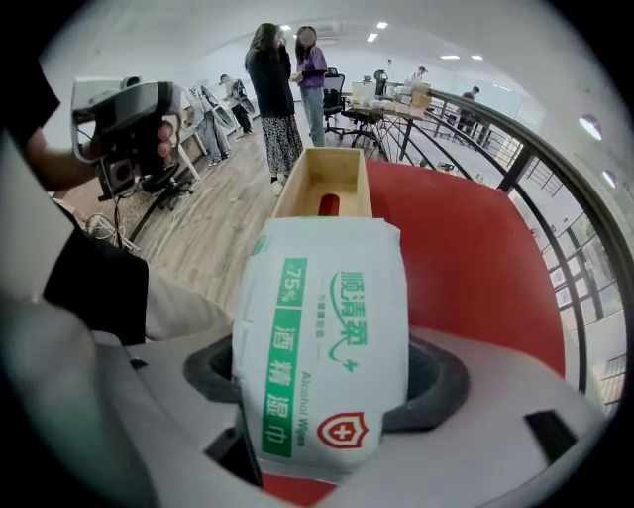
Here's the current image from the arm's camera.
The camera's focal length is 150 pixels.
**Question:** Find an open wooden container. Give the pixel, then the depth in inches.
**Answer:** (292, 193), 8.9 inches

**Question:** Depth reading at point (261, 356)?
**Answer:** It's roughly 2.4 inches from the lens.

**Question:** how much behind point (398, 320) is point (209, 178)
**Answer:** About 73.9 inches further away.

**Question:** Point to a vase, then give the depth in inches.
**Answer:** I can't see the vase here.

